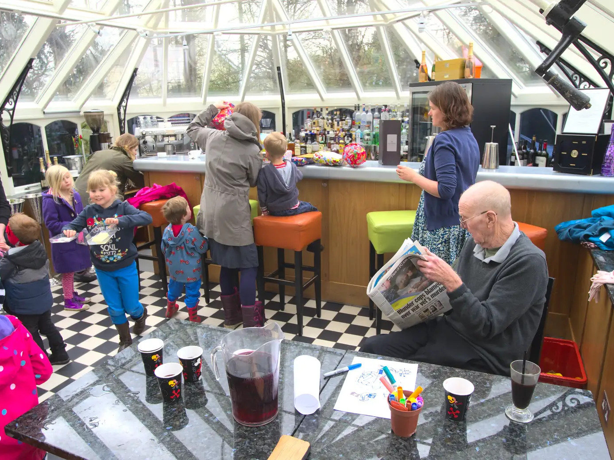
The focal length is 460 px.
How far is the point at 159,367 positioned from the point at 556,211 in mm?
2932

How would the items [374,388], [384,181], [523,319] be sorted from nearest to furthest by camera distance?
[374,388]
[523,319]
[384,181]

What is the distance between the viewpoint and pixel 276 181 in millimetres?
3522

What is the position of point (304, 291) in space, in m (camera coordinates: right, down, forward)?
(-0.03, 0.59, 4.40)

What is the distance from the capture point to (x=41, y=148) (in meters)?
6.93

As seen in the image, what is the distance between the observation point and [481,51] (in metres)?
7.35

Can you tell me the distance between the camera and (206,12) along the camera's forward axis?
7733 millimetres

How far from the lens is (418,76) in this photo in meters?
8.64

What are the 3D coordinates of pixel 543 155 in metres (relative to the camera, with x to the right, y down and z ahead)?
(2.82, -0.88, 5.50)

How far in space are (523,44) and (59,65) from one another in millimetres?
6747

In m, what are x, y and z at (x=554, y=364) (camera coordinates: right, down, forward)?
(1.54, 0.84, 2.89)

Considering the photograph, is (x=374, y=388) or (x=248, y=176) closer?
(x=374, y=388)

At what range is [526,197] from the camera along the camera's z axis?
132 inches

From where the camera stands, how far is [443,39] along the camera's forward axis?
7634mm

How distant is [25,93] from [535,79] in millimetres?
7659

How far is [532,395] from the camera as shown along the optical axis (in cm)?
145

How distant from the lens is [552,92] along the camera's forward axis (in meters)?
6.98

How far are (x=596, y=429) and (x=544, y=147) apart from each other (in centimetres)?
608

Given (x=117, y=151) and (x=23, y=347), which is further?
(x=117, y=151)

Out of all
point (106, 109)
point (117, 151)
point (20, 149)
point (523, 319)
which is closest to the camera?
point (523, 319)

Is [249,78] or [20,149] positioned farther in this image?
[249,78]

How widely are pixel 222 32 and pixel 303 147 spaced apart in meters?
3.81

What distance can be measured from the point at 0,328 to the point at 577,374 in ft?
9.70
